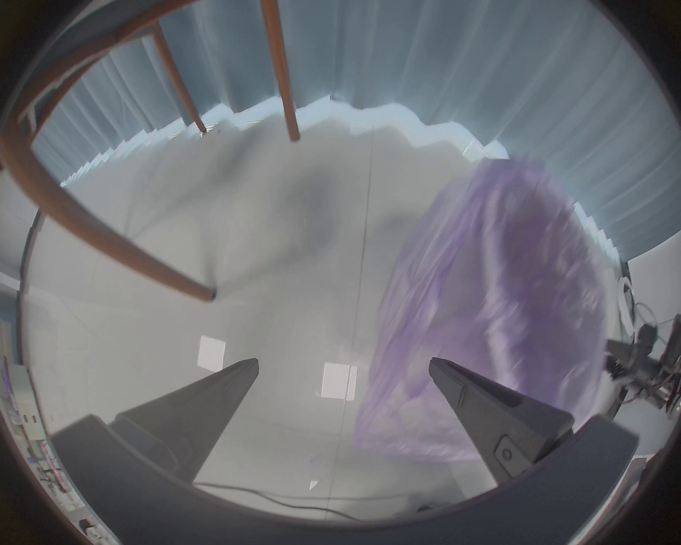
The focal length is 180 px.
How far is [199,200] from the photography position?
13.44 inches

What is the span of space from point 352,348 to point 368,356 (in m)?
0.031

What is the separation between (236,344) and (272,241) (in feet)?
0.648

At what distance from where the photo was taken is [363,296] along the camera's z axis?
0.317 metres

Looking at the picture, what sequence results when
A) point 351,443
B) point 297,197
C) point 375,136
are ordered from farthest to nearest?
1. point 375,136
2. point 297,197
3. point 351,443

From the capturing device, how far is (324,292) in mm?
315

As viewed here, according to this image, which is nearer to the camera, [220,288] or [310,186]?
[220,288]

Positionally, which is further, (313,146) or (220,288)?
(313,146)

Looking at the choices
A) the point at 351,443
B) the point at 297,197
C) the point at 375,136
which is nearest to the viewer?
the point at 351,443

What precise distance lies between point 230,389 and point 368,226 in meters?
0.336

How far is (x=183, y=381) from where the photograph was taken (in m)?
0.254

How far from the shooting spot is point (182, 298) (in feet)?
0.959

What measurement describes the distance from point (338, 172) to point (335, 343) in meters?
0.350

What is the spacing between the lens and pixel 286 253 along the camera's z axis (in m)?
0.326

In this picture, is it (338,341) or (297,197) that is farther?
(297,197)

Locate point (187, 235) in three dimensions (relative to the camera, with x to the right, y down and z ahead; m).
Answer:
(-0.328, -0.081, 0.322)

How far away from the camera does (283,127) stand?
407mm

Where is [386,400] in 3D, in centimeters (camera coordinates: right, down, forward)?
(8.0, 21.9, 27.4)

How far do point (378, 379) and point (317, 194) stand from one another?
0.368 meters

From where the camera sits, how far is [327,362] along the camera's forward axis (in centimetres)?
28.6

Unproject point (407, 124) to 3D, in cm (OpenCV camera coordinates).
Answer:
(20.9, -46.4, 45.2)

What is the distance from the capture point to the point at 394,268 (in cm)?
33.3

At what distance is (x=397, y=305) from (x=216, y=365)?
0.344 m
